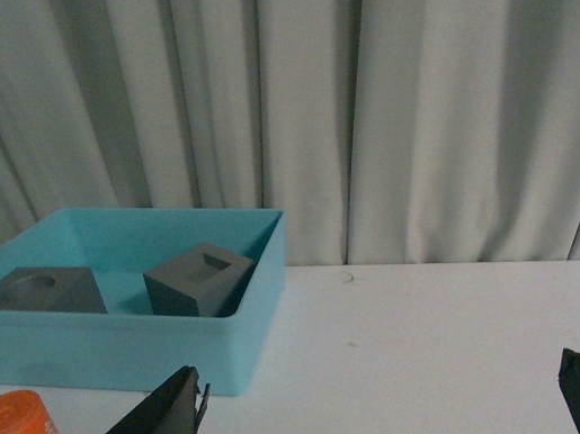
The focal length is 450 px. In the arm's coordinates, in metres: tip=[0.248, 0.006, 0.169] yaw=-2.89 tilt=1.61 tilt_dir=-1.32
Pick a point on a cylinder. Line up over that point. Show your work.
Cylinder: pixel (12, 430)
Where the gripper would land: below the picture
Gap right in the picture ≈ -0.237 m
Gap up in the picture ≈ 0.150 m
Picture right, in the arm's axes = (cos(yaw), sin(yaw)) = (cos(-2.89), sin(-2.89)) = (-0.969, -0.249)
Picture up, in the arm's axes = (-sin(yaw), cos(yaw)) = (0.249, -0.969)
Move = gap right · picture right + gap up · picture up = -0.237 · (-0.969, -0.249) + 0.150 · (0.249, -0.969) = (0.267, -0.086) m
New position = tip + move = (0.248, 0.006) + (0.267, -0.086) = (0.515, -0.080) m
Distance to move = √(0.267² + (-0.086)²) = 0.281 m
Lined up before moving (within 0.02 m)? 0.281 ≥ 0.02, so no
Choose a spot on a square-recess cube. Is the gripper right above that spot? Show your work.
Square-recess cube: pixel (203, 281)
Where the gripper would land: below the picture
Gap right in the picture ≈ -0.143 m
Gap up in the picture ≈ 0.336 m
Picture right, in the arm's axes = (cos(yaw), sin(yaw)) = (cos(-2.89), sin(-2.89)) = (-0.969, -0.249)
Picture up, in the arm's axes = (-sin(yaw), cos(yaw)) = (0.249, -0.969)
Move = gap right · picture right + gap up · picture up = -0.143 · (-0.969, -0.249) + 0.336 · (0.249, -0.969) = (0.222, -0.290) m
New position = tip + move = (0.248, 0.006) + (0.222, -0.290) = (0.470, -0.284) m
Distance to move = √(0.222² + (-0.290)²) = 0.365 m
Lined up (within 0.02 m)? 0.365 ≥ 0.02, so no
